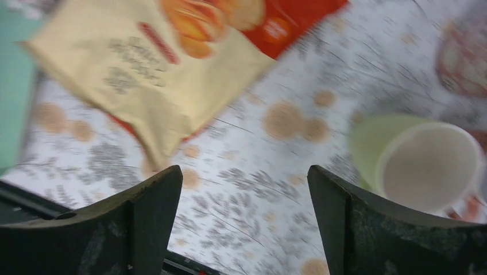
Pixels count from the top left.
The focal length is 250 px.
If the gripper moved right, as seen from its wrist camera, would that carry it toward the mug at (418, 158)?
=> yes
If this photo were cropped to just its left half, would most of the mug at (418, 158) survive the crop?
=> no
